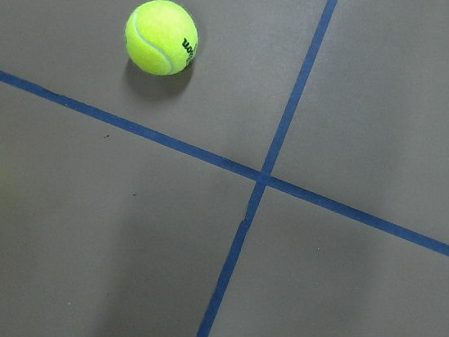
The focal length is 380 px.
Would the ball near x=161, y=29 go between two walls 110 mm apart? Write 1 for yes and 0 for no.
1
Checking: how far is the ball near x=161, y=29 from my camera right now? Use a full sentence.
From the lens, the ball near x=161, y=29 is about 12.9 in away.
